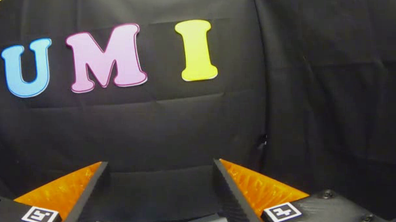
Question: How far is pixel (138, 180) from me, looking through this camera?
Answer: 950 mm

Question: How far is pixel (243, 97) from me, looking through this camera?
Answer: 995 mm

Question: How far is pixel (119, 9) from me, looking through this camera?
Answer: 835 mm

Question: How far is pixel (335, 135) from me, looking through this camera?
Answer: 701 mm

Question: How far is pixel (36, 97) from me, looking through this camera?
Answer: 787 mm

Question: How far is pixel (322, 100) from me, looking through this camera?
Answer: 743 mm

